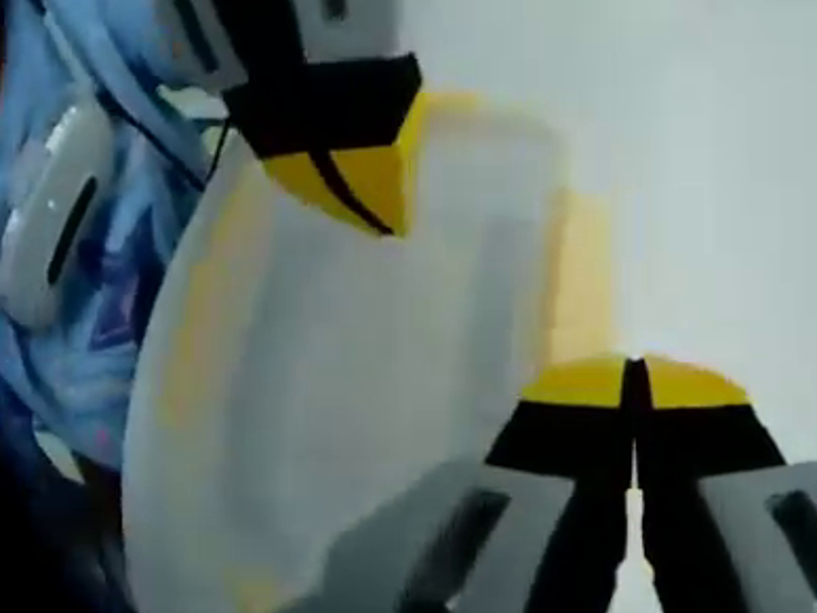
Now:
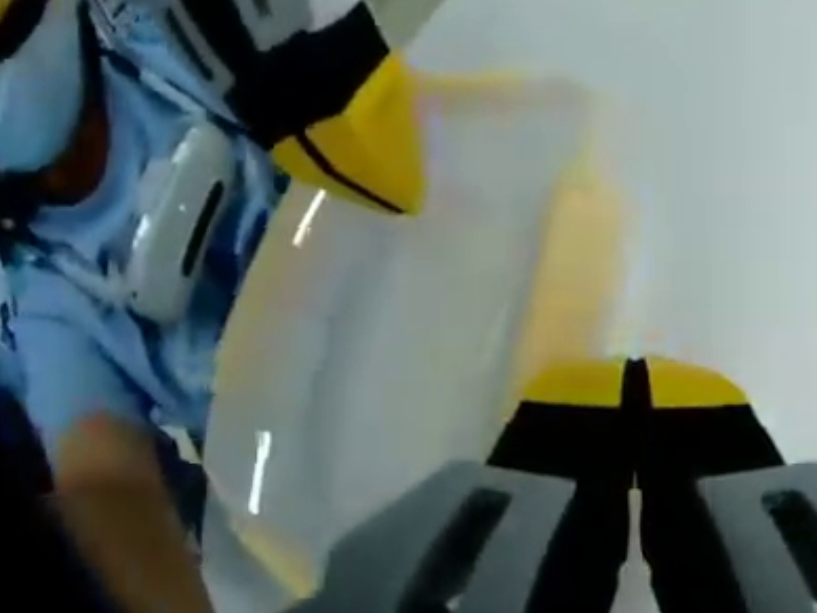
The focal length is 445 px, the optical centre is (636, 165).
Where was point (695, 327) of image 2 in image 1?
[638, 336]
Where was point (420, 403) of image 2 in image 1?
[374, 422]
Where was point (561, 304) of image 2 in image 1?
[511, 318]
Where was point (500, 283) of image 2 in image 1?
[445, 297]
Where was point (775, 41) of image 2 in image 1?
[685, 86]
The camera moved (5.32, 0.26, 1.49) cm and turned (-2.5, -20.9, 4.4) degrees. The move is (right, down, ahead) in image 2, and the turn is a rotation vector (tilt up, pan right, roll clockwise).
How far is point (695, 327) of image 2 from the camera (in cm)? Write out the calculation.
In image 1: (638, 336)
Lens distortion: too large to triangulate
Depth by eye: about 17.0 cm
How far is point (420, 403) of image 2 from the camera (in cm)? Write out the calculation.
In image 1: (374, 422)
Lens distortion: too large to triangulate
Depth by eye: about 16.4 cm
